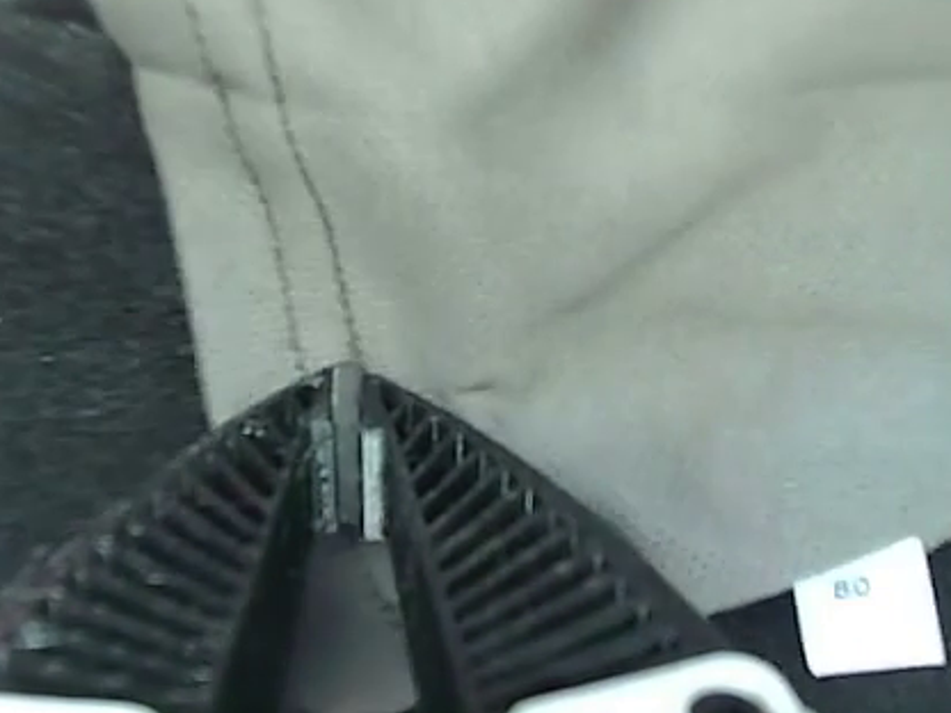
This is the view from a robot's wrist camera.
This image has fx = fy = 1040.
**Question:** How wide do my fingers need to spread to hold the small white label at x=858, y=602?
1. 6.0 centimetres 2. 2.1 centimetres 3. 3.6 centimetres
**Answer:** 2.

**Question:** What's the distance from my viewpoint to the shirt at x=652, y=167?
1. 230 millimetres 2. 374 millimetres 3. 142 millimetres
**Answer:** 3.

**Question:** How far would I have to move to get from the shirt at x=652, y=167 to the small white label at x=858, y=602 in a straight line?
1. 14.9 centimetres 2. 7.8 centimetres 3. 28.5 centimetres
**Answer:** 2.

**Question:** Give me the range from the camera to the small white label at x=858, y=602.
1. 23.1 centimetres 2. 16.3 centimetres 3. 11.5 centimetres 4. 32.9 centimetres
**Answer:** 2.

